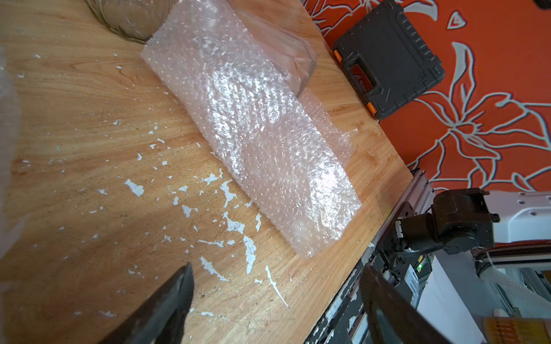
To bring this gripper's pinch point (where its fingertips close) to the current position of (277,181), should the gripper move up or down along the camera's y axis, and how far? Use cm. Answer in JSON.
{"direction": "up", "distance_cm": 3.3}

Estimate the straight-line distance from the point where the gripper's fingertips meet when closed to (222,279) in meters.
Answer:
0.136

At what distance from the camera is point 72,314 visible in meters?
0.141

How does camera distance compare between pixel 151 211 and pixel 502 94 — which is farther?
pixel 502 94

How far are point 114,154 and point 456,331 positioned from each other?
0.633 metres

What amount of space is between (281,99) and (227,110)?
65 mm

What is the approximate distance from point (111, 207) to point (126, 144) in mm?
63

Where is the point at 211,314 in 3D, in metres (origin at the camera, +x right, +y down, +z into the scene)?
(-0.065, 0.133, 0.185)

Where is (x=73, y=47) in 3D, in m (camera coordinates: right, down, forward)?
(-0.230, -0.125, 0.215)

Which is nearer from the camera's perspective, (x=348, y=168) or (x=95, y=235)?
(x=95, y=235)

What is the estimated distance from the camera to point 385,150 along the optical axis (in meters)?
0.540

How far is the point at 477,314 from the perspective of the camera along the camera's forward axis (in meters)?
0.448

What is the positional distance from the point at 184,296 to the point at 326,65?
60.6 centimetres

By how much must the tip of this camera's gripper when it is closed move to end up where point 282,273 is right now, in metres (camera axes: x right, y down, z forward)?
(0.005, 0.074, 0.144)

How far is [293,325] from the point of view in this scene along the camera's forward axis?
0.221 meters

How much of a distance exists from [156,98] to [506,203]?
52.1 centimetres

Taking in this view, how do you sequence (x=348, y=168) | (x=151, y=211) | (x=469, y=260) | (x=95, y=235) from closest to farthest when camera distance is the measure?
(x=95, y=235) → (x=151, y=211) → (x=348, y=168) → (x=469, y=260)

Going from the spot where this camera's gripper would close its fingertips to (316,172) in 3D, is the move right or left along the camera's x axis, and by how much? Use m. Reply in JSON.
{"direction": "right", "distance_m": 0.048}

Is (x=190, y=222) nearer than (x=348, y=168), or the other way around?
(x=190, y=222)

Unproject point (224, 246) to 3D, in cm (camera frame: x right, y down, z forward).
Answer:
(-6.0, 8.4, 21.6)

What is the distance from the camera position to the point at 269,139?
235 millimetres

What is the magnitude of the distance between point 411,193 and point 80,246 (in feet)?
2.058

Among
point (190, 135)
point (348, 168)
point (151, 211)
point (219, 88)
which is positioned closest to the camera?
point (151, 211)

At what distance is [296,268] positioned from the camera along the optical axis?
252 mm

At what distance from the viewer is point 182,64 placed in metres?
0.214

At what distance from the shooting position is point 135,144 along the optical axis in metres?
0.209

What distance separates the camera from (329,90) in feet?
1.659
